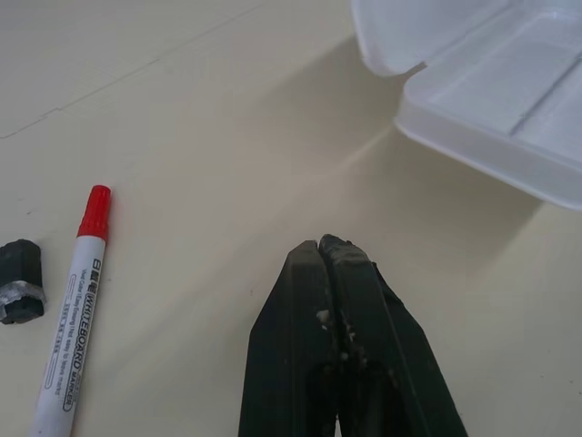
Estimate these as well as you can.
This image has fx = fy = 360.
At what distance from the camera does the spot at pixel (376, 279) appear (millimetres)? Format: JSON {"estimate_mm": 72}
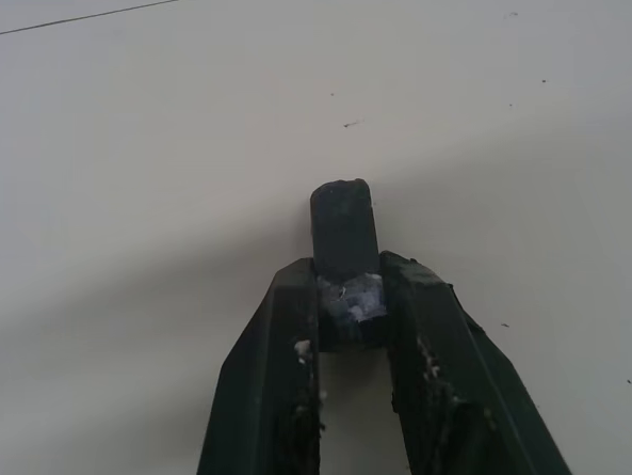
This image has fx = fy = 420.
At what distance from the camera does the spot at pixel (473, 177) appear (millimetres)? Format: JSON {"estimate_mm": 115}
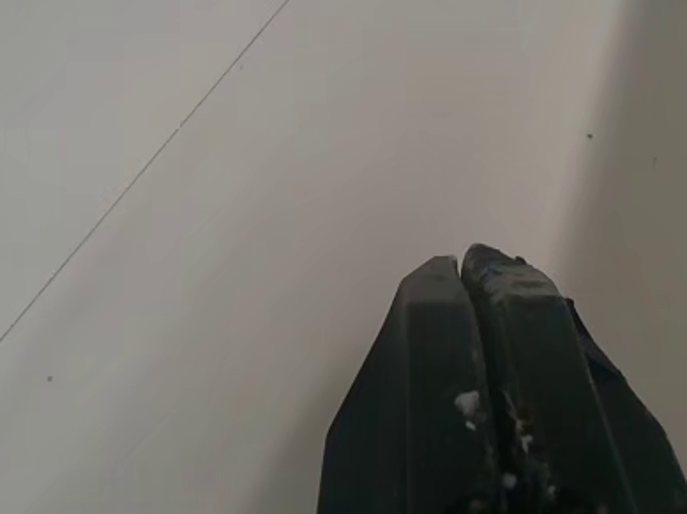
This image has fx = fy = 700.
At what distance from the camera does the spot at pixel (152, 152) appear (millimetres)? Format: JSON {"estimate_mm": 190}
